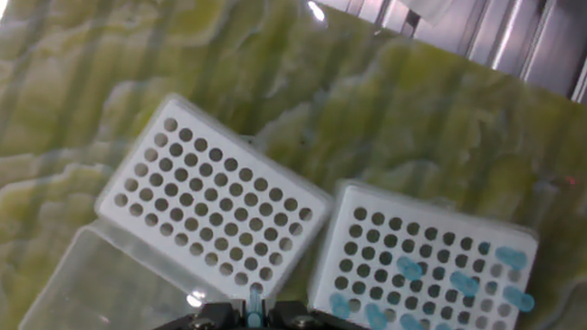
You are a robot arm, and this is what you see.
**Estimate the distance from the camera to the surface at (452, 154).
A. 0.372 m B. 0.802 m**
A

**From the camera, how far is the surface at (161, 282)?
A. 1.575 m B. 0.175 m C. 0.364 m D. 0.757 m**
C

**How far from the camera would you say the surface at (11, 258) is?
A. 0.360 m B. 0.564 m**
A

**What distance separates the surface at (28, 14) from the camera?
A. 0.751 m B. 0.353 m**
B

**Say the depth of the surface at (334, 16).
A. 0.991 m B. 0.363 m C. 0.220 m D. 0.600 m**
B

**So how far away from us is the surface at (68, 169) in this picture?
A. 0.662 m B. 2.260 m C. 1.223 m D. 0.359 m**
D

